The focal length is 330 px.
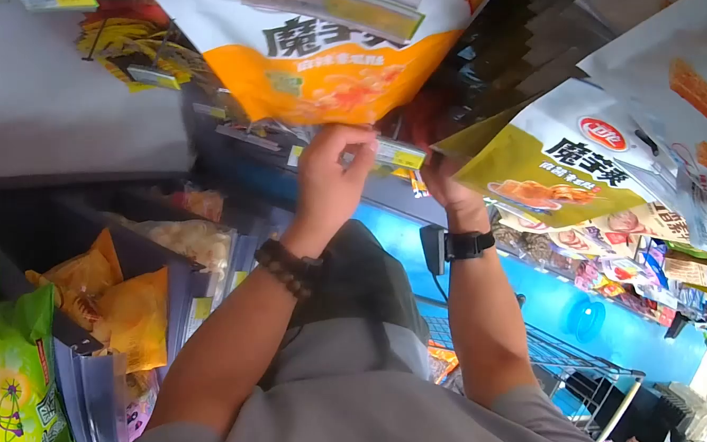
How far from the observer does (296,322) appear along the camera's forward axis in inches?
21.00

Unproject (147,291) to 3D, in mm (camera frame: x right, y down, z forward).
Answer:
(-261, 89, 349)

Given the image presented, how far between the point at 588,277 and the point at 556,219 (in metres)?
1.27

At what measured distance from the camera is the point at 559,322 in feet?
5.12

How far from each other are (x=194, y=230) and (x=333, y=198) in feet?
1.15

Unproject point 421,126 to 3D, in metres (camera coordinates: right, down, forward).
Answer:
(0.083, -0.115, 0.379)

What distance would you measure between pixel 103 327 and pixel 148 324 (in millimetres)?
75

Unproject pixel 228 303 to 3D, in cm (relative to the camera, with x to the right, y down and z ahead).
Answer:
(-14.8, 9.9, 35.9)

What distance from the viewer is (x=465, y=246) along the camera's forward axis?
1.395 feet

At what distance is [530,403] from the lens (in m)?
0.29

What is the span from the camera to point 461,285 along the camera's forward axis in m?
0.43

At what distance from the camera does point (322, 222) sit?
0.38 metres

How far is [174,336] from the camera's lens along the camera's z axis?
0.42m

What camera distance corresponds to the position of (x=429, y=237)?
452 mm

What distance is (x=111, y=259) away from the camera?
38.1 centimetres
